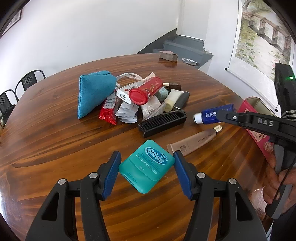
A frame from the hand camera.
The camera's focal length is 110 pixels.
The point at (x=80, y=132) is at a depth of eight inches.
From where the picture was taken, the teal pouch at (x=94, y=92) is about seven inches away.
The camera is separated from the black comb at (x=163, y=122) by eight inches.
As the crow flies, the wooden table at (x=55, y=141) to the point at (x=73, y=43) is sixty-nine inches.
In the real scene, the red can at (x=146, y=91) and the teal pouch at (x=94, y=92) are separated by four inches, point to point.
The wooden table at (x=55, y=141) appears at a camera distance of seven inches.
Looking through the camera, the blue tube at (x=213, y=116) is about seven inches away.
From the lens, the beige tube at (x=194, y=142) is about seven inches away.
